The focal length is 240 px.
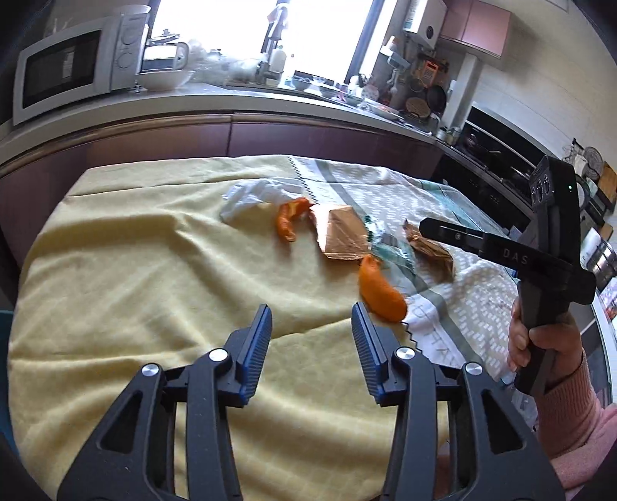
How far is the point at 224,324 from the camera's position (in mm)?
158

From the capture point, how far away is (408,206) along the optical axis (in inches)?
16.61

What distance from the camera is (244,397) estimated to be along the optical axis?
2.60 inches

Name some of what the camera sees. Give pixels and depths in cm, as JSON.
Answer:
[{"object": "tissue", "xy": [254, 194], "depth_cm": 25.5}, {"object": "orange peel", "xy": [381, 293], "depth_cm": 20.2}]

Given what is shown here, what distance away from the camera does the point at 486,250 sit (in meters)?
0.137

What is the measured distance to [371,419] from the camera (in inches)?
5.11

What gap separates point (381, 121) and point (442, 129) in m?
1.110

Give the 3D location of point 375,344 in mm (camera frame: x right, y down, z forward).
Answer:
(26, 38, 87)

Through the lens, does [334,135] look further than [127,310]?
Yes

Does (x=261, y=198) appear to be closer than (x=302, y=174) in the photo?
Yes

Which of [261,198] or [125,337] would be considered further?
[261,198]

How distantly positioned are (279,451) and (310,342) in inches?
3.37

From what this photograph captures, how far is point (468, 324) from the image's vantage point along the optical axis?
226mm

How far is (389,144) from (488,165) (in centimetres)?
80.9

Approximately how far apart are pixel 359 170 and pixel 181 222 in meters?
0.356

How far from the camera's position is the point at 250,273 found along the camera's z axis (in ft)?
0.658

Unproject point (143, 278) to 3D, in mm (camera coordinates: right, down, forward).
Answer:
(-138, 24, 160)

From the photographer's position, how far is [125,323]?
126mm
